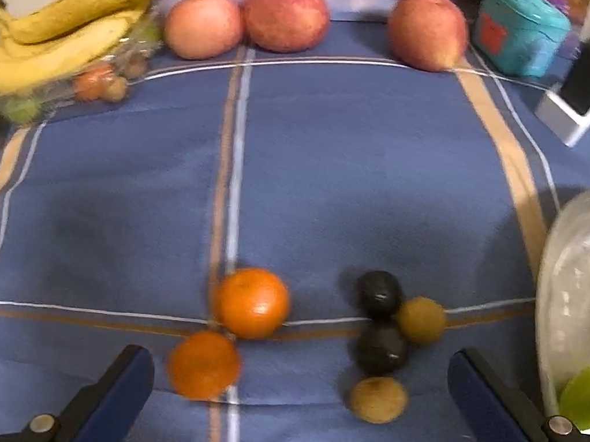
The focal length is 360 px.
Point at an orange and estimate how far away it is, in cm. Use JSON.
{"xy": [251, 300], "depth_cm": 16.6}
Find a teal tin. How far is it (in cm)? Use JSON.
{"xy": [521, 32], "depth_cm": 24.4}
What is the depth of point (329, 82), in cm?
27.1
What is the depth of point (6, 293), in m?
0.191
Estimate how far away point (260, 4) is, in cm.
25.7
